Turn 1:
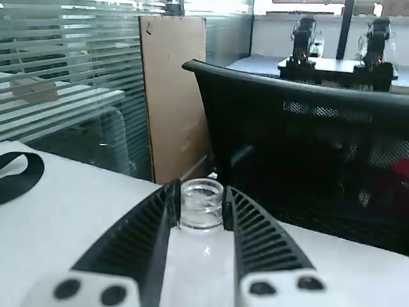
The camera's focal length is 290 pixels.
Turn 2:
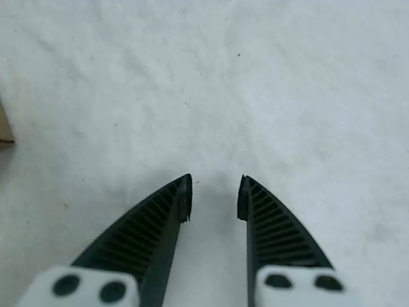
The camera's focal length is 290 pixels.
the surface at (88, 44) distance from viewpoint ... 153 mm
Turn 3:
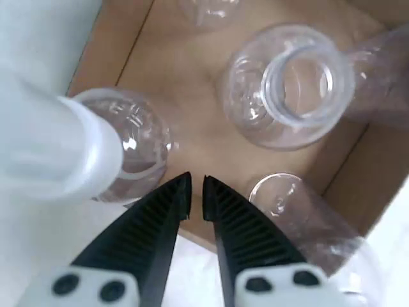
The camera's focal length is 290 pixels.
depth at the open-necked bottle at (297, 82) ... 190 mm
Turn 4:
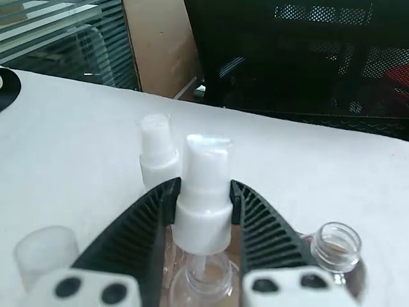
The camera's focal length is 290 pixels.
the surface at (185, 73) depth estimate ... 1209 mm
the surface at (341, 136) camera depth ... 392 mm
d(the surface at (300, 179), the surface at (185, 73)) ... 954 mm
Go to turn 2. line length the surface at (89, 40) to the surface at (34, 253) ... 112 mm
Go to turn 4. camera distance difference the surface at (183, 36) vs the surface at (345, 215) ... 824 mm
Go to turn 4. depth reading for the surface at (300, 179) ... 339 mm
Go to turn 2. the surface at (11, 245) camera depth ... 148 mm
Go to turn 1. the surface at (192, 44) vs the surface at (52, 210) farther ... The surface at (192, 44)
